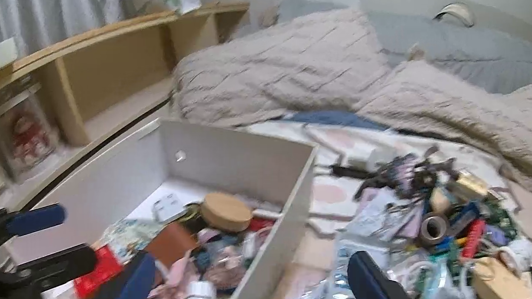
When it comes to actual width, the wider of the wooden disc @ (x=223, y=211) and the tape roll @ (x=433, y=230) is the wooden disc.
From the camera's view, relative to the white container @ (x=166, y=153), the tape roll @ (x=433, y=230) is on the right.
the white container @ (x=166, y=153) is the destination; in depth from the camera, the tape roll @ (x=433, y=230) goes farther
To reach the wooden disc @ (x=223, y=211), the tape roll @ (x=433, y=230) would have to move horizontally in the image, toward the left.
The way the white container @ (x=166, y=153) must go, vertically in the frame, to land at the tape roll @ (x=433, y=230) is down.
The wooden disc @ (x=223, y=211) is the target; the vertical direction the white container @ (x=166, y=153) needs to travel in the image is down.
